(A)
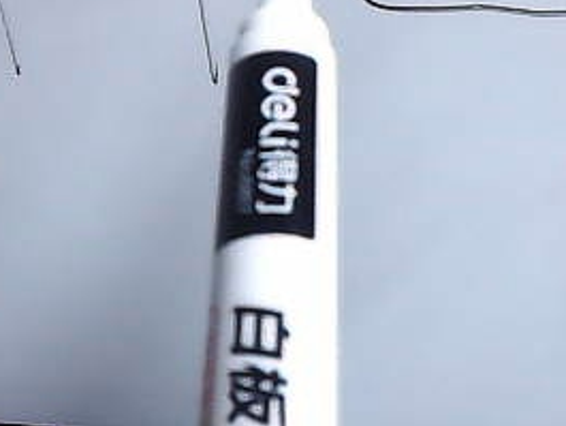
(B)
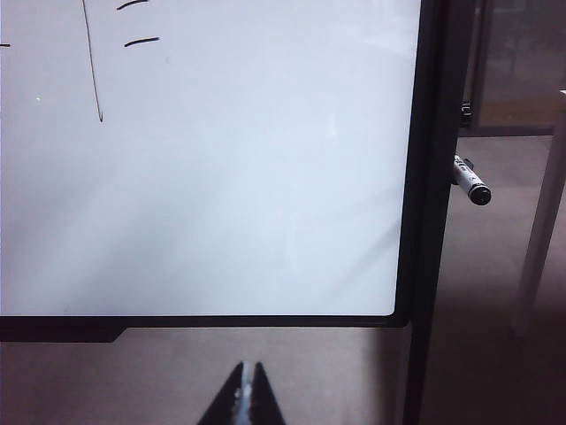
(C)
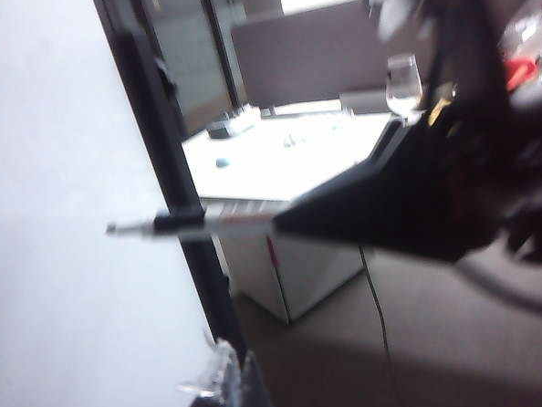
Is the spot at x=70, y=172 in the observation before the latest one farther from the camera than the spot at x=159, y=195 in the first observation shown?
No
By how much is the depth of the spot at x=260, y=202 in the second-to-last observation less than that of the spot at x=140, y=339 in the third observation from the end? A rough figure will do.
0.14 m
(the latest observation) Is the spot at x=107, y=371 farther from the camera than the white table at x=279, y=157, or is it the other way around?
The white table at x=279, y=157
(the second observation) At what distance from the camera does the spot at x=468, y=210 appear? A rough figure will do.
1.99 m
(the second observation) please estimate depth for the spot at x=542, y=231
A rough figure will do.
1.15 m
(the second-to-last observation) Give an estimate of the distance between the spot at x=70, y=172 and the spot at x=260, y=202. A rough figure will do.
0.18 m
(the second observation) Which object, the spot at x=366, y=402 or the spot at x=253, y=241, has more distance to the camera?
The spot at x=366, y=402
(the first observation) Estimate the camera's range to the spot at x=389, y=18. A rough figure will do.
0.38 m
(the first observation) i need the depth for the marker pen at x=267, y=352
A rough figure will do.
0.10 m
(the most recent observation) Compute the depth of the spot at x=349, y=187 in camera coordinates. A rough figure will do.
0.19 m
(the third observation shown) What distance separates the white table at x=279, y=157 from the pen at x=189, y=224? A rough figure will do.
0.98 m
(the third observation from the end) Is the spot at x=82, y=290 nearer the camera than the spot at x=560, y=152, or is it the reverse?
The spot at x=560, y=152
